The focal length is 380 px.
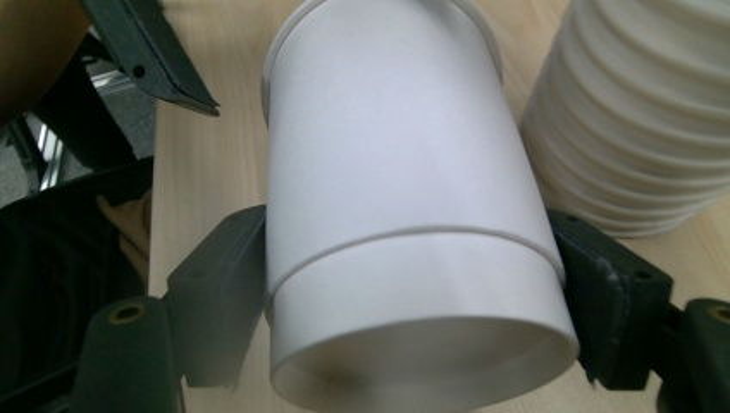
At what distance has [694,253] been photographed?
0.167m

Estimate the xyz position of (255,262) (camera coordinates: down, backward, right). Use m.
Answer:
(0.011, -0.075, -0.022)

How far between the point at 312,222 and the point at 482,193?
0.028 meters

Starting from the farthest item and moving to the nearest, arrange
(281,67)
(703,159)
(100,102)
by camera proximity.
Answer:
1. (100,102)
2. (703,159)
3. (281,67)

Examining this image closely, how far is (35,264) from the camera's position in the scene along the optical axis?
259 mm

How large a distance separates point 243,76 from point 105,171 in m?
0.264

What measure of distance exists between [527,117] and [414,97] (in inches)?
5.11

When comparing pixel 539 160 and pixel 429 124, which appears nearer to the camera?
pixel 429 124

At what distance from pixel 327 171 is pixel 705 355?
0.061 meters

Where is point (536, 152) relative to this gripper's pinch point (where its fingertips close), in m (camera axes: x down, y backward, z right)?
(-0.031, -0.057, 0.069)

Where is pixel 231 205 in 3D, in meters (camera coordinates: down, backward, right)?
(0.000, -0.205, -0.073)

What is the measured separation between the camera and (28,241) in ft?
0.873

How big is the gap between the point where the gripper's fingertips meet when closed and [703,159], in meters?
0.102

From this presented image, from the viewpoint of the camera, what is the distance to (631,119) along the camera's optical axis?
0.381ft

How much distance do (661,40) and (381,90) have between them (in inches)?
3.22

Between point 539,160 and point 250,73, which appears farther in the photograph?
point 250,73

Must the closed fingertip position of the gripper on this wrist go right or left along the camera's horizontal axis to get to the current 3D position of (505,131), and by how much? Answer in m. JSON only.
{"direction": "right", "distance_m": 0.020}

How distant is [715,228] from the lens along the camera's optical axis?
0.171 metres

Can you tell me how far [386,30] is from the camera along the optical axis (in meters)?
0.081

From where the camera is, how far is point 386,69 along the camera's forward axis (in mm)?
74

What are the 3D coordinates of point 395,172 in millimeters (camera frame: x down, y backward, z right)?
(-5, -61, 5)

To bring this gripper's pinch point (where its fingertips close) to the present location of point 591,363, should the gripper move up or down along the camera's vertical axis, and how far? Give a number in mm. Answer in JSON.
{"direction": "down", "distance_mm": 22}

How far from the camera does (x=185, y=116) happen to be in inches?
9.35

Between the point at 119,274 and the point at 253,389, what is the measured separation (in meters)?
0.175

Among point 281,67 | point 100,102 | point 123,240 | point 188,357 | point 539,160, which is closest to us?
point 188,357

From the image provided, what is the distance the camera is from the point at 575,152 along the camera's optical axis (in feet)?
0.472

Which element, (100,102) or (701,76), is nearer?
(701,76)
